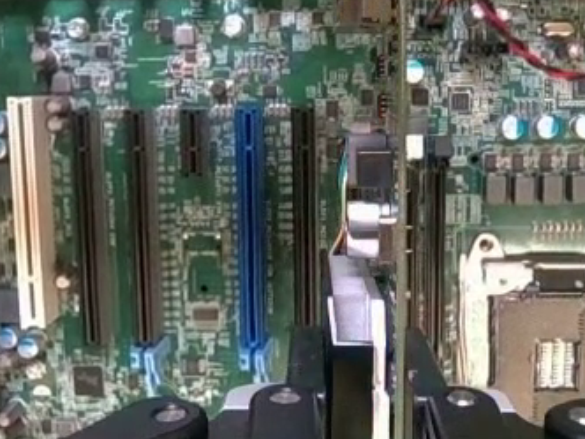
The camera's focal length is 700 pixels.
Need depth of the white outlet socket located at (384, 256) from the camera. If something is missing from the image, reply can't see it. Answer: can't see it
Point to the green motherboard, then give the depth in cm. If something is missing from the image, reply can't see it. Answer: (184, 290), 27.0cm
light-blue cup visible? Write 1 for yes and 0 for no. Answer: 0
